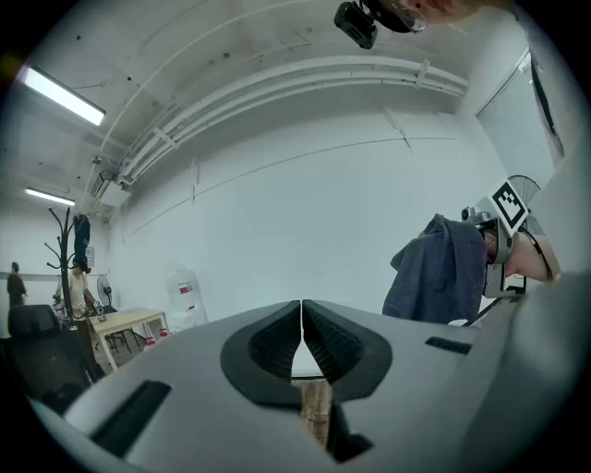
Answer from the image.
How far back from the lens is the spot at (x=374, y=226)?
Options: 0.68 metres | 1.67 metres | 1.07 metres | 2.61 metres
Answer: 1.07 metres
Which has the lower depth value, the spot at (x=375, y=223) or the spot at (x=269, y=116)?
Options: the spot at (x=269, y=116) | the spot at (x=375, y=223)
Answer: the spot at (x=375, y=223)
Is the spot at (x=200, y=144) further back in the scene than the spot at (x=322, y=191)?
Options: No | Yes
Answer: Yes
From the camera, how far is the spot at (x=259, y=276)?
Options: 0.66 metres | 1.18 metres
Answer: 1.18 metres
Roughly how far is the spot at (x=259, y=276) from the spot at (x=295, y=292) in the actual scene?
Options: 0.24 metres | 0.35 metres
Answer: 0.35 metres
